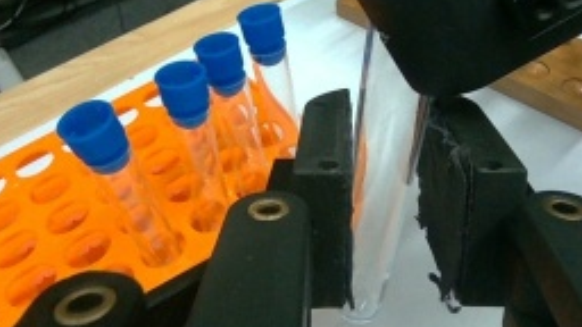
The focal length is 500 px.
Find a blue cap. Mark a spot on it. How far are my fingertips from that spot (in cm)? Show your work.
Where the fingertips would meet: at (383, 149), depth ≈ 11.4 cm
Blue cap: at (92, 132), depth ≈ 14.0 cm
Forward = object depth - fingertip depth = 14.0 - 11.4 = 2.6 cm
Right of the fingertips ≈ -8.0 cm
Down from the fingertips ≈ -0.3 cm
Straight-line distance = sqrt(forward^2 + right^2 + down^2) = sqrt(2.6^2 + (-8.0)^2 + (-0.3)^2) = 8.4 cm
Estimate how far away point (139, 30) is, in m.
0.450
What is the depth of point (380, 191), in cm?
8.8
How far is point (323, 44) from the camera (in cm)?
37.6
